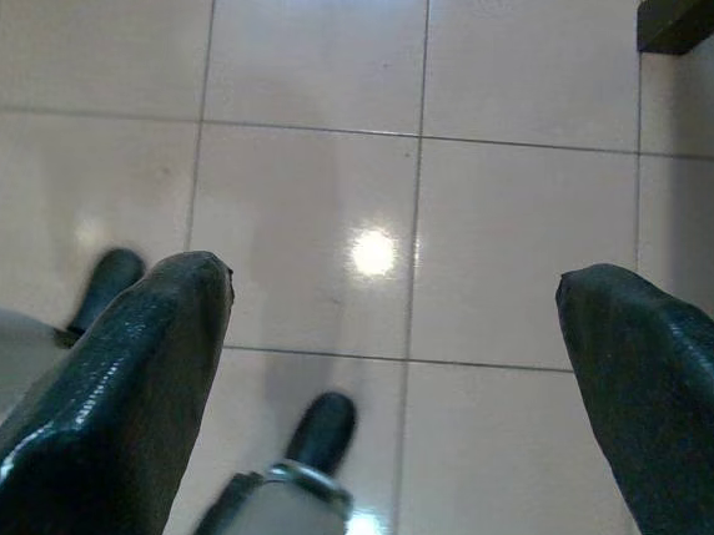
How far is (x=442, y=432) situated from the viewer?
0.65 meters

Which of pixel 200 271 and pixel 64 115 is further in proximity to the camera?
pixel 64 115

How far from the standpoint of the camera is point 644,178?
683 millimetres

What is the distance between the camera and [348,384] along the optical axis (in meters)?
0.65

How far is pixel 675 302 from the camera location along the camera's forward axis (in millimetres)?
75

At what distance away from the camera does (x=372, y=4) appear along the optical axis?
0.68 meters

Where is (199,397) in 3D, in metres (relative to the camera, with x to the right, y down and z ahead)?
(-0.026, 0.021, 0.085)

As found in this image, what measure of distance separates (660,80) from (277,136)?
525mm

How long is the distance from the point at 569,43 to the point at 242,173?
18.70 inches

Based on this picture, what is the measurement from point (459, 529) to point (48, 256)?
0.63 m

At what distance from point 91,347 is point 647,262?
2.442 feet

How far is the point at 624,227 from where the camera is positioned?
680mm

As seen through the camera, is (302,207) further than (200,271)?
Yes

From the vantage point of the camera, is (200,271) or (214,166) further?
(214,166)

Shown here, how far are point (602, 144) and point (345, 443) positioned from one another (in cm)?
51.7

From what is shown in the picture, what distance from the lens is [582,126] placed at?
684 millimetres

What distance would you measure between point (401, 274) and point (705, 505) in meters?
0.60

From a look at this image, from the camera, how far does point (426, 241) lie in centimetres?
66.6

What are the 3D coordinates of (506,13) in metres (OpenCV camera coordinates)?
(0.203, -0.346, 0.683)

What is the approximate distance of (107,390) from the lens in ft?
0.20

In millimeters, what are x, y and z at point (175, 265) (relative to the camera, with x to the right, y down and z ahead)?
(-31, 0, 87)
